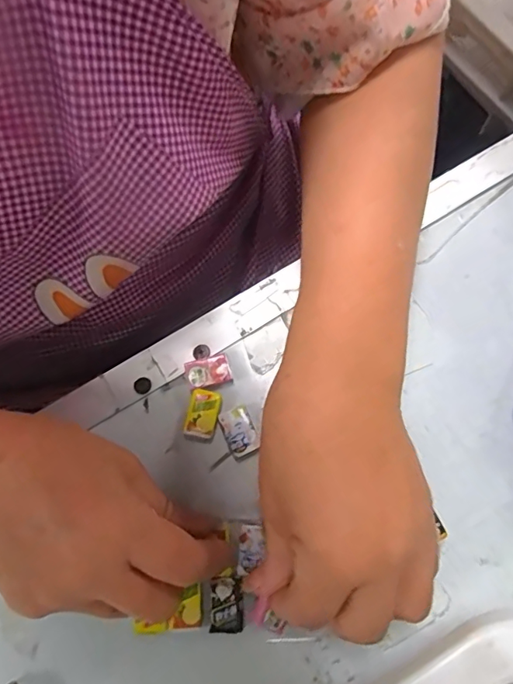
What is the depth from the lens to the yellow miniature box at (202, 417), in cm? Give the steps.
Opposite edges: (208, 390), (196, 438)
Physical size parallel to the image plane ≈ 2.8 cm
Size in the image = √((208 - 196)² + (438 - 390)²) = 49 px
Focal length ≈ 490 px
Distance from the camera = focal length · physical size / size in the image = 490 · 2.8 / 49 = 28.0 cm
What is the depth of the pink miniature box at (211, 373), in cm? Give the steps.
Opposite edges: (186, 378), (229, 366)
Physical size parallel to the image plane ≈ 2.6 cm
Size in the image = √((229 - 186)² + (378 - 366)²) = 45 px
Distance from the camera = focal length · physical size / size in the image = 490 · 2.6 / 45 = 28.3 cm
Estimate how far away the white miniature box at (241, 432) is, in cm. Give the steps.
Opposite edges: (231, 409), (249, 454)
Physical size parallel to the image plane ≈ 2.7 cm
Size in the image = √((249 - 231)² + (454 - 409)²) = 48 px
Distance from the camera = focal length · physical size / size in the image = 490 · 2.7 / 48 = 27.6 cm
